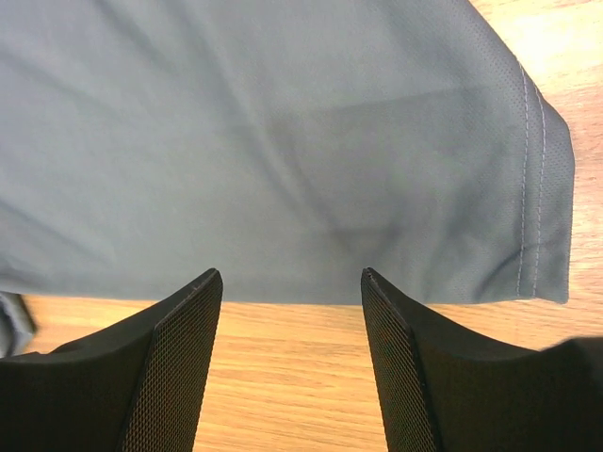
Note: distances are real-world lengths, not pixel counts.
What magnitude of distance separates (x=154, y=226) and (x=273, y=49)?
129 mm

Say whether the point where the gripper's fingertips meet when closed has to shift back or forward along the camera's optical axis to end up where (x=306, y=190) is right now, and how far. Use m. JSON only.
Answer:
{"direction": "forward", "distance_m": 0.046}

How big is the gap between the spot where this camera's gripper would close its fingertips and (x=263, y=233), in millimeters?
66

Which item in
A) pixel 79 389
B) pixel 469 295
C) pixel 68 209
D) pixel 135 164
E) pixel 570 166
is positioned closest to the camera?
pixel 79 389

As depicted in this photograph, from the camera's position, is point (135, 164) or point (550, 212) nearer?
point (550, 212)

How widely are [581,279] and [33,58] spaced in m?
0.320

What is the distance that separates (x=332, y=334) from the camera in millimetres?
217

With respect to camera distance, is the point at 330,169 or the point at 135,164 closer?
the point at 330,169

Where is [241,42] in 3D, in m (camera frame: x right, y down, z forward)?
(-0.031, -0.091, 0.181)

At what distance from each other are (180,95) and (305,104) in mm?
71

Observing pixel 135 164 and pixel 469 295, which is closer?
pixel 469 295

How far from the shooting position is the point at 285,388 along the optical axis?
0.240 m

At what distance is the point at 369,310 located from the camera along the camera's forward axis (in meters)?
0.129

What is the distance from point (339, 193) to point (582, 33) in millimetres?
117

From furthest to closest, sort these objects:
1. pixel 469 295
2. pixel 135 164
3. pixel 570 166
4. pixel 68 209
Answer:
pixel 68 209 → pixel 135 164 → pixel 469 295 → pixel 570 166

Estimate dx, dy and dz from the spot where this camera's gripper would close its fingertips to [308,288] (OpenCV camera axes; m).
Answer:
(0.009, 0.015, 0.063)

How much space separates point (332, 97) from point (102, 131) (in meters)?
0.143

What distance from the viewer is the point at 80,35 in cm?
20.6

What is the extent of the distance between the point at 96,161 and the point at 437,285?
215 mm

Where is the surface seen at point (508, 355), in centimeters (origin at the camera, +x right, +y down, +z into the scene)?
(3.4, 2.1, 6.0)

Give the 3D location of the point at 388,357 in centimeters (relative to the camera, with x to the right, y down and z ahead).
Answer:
(2.3, 3.5, 9.9)

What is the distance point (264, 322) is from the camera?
23.0cm

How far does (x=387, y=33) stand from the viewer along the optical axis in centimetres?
16.1

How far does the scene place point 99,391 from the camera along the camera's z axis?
62mm

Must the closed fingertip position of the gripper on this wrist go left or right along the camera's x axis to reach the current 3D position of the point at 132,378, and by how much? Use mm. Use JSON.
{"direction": "left", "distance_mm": 28}

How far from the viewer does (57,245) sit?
0.872 feet

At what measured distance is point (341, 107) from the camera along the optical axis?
0.579 ft
